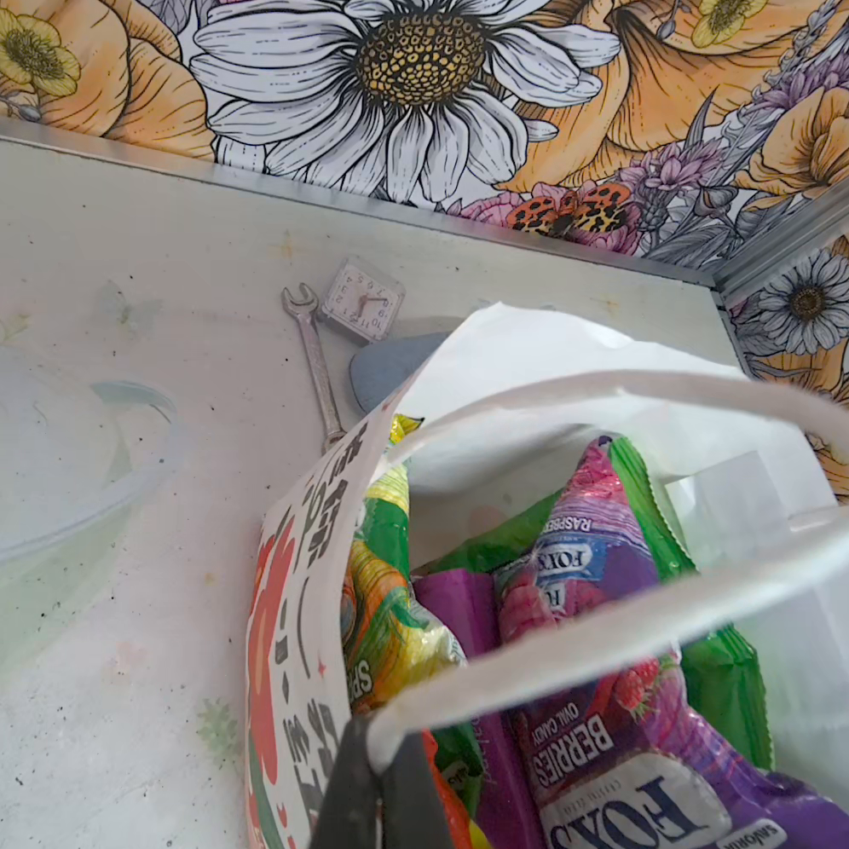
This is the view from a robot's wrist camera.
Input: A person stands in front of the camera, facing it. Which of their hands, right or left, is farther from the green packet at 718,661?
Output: Right
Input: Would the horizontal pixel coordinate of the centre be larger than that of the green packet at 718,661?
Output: No
